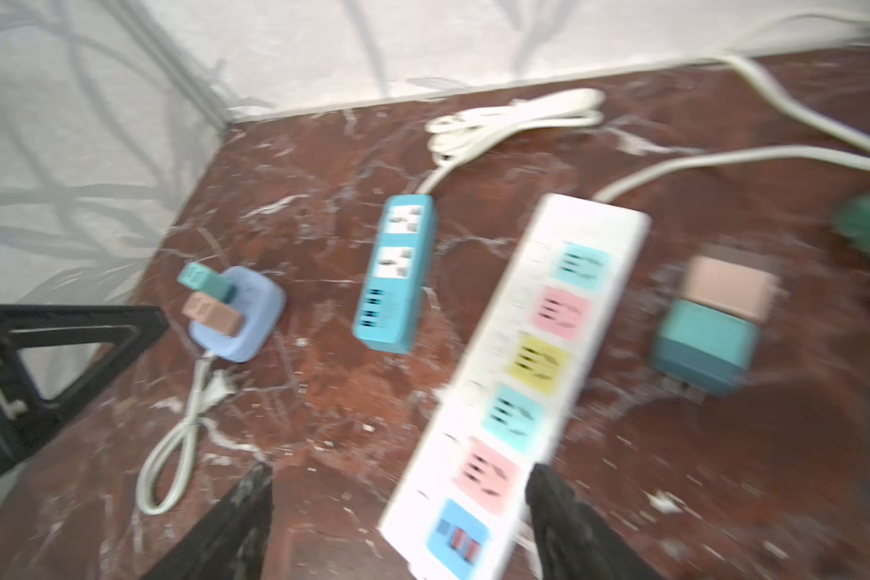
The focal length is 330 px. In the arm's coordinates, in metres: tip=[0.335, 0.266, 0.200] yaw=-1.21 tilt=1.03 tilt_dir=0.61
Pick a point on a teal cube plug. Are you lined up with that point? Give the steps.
Teal cube plug: at (705, 341)
Spot straight below the gripper: (480, 484)
Offset right in the image ≈ 0.157 m
Offset up in the image ≈ 0.077 m
Image right, in the arm's axes = (cos(yaw), sin(yaw)) = (cos(-1.21), sin(-1.21)) = (0.353, -0.936)
Image up, in the arm's axes = (-sin(yaw), cos(yaw)) = (0.936, 0.353)
Move = offset right × image right + offset up × image up = 0.157 × (0.353, -0.936) + 0.077 × (0.936, 0.353) = (0.127, -0.120) m
New position = tip + move = (0.335, 0.266) + (0.127, -0.120) = (0.462, 0.146) m
Length of the move = √(0.127² + (-0.120)²) = 0.175 m
Lined up (within 0.02 m)? 0.175 ≥ 0.02, so no
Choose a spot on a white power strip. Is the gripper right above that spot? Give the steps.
White power strip: at (451, 518)
Spot straight below the gripper: (480, 484)
Offset right in the image ≈ -0.022 m
Offset up in the image ≈ -0.019 m
Image right, in the arm's axes = (cos(yaw), sin(yaw)) = (cos(-1.21), sin(-1.21)) = (0.353, -0.936)
Image up, in the arm's axes = (-sin(yaw), cos(yaw)) = (0.936, 0.353)
Move = offset right × image right + offset up × image up = -0.022 × (0.353, -0.936) + (-0.019) × (0.936, 0.353) = (-0.026, 0.014) m
New position = tip + move = (0.335, 0.266) + (-0.026, 0.014) = (0.309, 0.280) m
Length of the move = √((-0.026)² + 0.014²) = 0.030 m
Lined up (within 0.02 m)? 0.030 ≥ 0.02, so no
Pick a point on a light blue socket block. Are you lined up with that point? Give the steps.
Light blue socket block: at (390, 297)
Spot straight below the gripper: (480, 484)
Offset right in the image ≈ -0.067 m
Offset up in the image ≈ 0.149 m
Image right, in the arm's axes = (cos(yaw), sin(yaw)) = (cos(-1.21), sin(-1.21)) = (0.353, -0.936)
Image up, in the arm's axes = (-sin(yaw), cos(yaw)) = (0.936, 0.353)
Move = offset right × image right + offset up × image up = -0.067 × (0.353, -0.936) + 0.149 × (0.936, 0.353) = (0.116, 0.115) m
New position = tip + move = (0.335, 0.266) + (0.116, 0.115) = (0.451, 0.381) m
Length of the move = √(0.116² + 0.115²) = 0.163 m
Lined up (within 0.02 m)? 0.163 ≥ 0.02, so no
